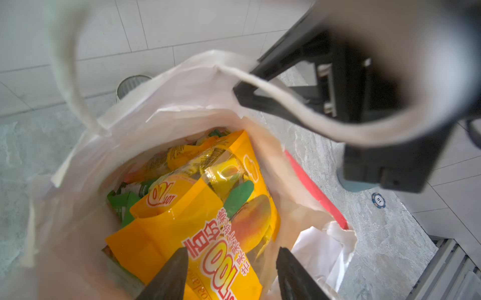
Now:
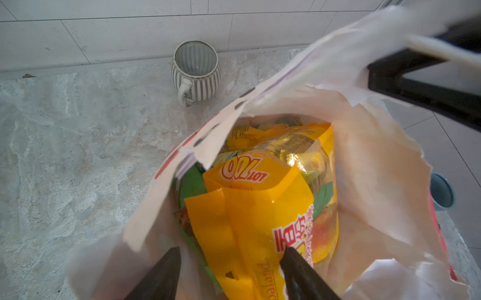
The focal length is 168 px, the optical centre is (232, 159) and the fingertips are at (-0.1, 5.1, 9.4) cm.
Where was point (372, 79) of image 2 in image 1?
[239, 99]
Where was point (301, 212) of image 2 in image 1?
[208, 219]
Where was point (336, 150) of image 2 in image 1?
[255, 150]
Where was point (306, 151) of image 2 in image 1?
[217, 162]
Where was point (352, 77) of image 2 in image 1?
[229, 97]
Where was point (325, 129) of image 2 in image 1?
[237, 137]
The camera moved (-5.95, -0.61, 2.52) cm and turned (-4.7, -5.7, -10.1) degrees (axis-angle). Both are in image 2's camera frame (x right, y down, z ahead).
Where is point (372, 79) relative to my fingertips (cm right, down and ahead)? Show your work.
In image 1: (239, 99)
Lens distortion: small
Corrected for the turn = (239, 99) rotated by (4.7, 5.7, 10.1) degrees = (269, 86)
Disparity in x = 269 - 372 = -103 px
Pixels from centre = 269 - 232 = 37 px
Depth = (focal length · move right - pixels from centre · move ahead) / disparity = (168 · (-5.95) - 37 · 2.52) / (-103) = (-999.6 - 93.24) / (-103) = -1092.84 / (-103) = 10.6 cm
Right of the camera ≈ 8.9 cm
Down from the camera ≈ -4.7 cm
From the fingertips = (right, down, depth) - fingertips = (8.9, -4.7, 10.6) - (-0.1, 5.1, 9.4) = (9.0, -9.8, 1.2) cm
Is that point where the fingertips would close? no
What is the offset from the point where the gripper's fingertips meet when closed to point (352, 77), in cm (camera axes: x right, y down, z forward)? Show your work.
In image 1: (229, 97)
Lens distortion: small
Corrected for the turn = (229, 97) rotated by (4.7, 5.7, 10.1) degrees = (258, 82)
Disparity in x = 258 - 352 = -94 px
Pixels from centre = 258 - 232 = 26 px
Depth = (focal length · move right - pixels from centre · move ahead) / disparity = (168 · (-5.95) - 26 · 2.52) / (-94) = (-999.6 - 65.52) / (-94) = -1065.12 / (-94) = 11.3 cm
Right of the camera ≈ 8.1 cm
Down from the camera ≈ -5.2 cm
From the fingertips = (right, down, depth) - fingertips = (8.1, -5.2, 11.3) - (-0.1, 5.1, 9.4) = (8.2, -10.3, 1.9) cm
Is that point where the fingertips would close? no
